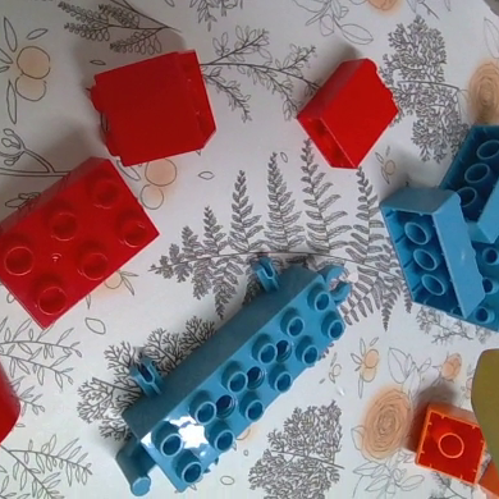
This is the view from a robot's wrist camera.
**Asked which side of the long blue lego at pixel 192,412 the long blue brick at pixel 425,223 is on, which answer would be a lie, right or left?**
Left.

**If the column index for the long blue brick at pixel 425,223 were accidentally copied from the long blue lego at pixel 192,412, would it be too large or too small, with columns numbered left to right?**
Too small.

